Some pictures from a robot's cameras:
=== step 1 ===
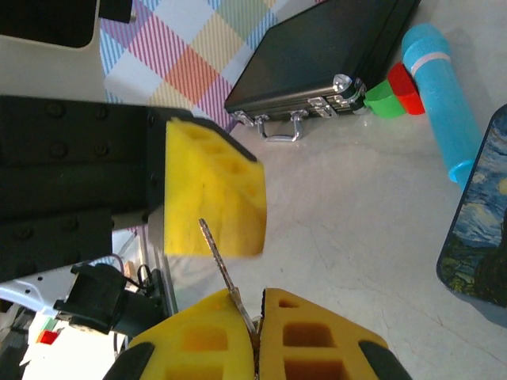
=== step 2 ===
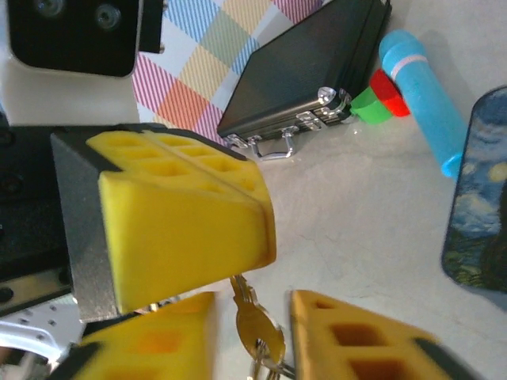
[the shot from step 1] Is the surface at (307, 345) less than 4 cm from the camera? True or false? false
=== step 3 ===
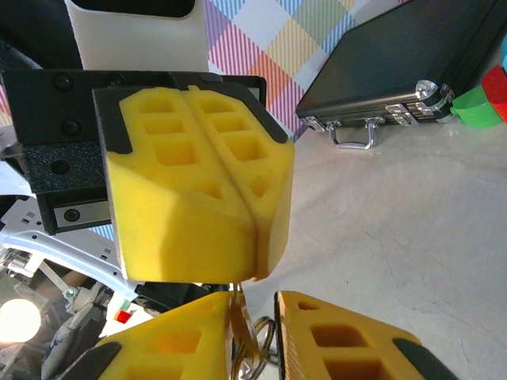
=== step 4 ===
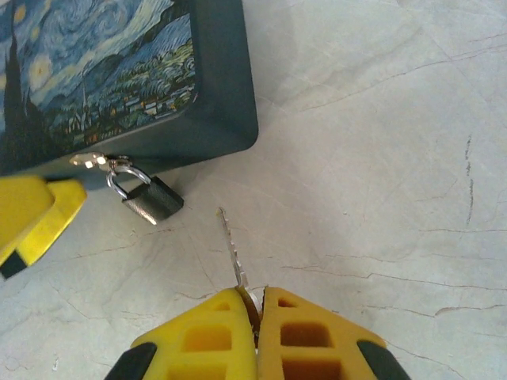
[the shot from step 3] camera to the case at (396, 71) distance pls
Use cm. 39.3 cm
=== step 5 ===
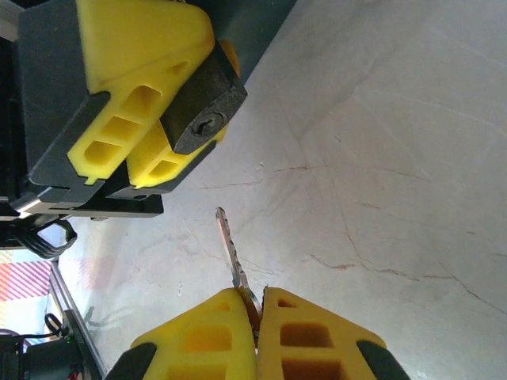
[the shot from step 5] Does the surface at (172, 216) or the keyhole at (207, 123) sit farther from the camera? the surface at (172, 216)
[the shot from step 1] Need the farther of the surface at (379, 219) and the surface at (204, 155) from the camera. the surface at (379, 219)
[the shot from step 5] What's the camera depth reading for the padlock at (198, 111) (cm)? 9.6 cm
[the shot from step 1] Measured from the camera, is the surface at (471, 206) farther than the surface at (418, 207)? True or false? false
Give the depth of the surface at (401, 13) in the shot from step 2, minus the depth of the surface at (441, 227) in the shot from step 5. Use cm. 31.6 cm
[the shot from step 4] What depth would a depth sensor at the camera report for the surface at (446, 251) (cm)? 15.4 cm
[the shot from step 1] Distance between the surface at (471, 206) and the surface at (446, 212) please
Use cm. 9.2 cm
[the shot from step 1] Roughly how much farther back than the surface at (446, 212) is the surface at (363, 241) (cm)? 4.3 cm
